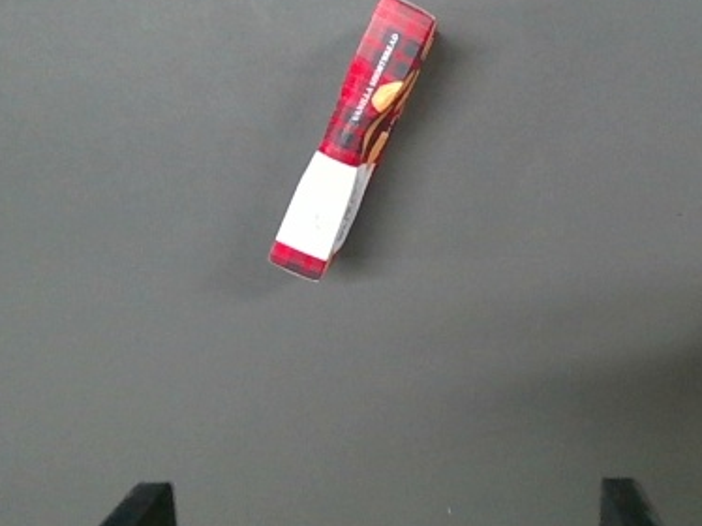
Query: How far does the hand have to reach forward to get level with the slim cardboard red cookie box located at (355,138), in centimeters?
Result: About 39.8 cm along the axis.
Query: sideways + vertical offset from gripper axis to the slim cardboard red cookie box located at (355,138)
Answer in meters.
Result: You'd move 0.046 m left and 0.073 m up.
